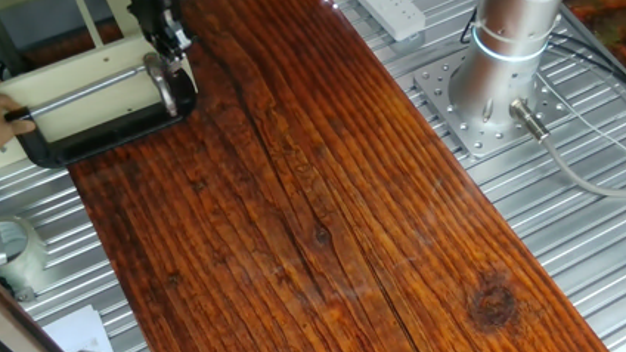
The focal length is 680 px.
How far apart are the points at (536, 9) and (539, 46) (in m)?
0.098
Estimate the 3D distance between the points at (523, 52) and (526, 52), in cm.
0.5
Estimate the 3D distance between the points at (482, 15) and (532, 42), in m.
0.090
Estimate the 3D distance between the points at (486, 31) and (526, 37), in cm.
6.4
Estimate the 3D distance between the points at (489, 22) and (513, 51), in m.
0.061
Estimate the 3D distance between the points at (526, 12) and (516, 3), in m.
0.023
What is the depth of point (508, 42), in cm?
107.5
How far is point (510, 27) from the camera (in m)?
1.049
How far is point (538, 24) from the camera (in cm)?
104.2
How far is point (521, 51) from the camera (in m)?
1.088
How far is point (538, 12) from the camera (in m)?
1.018
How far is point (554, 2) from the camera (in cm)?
101.2
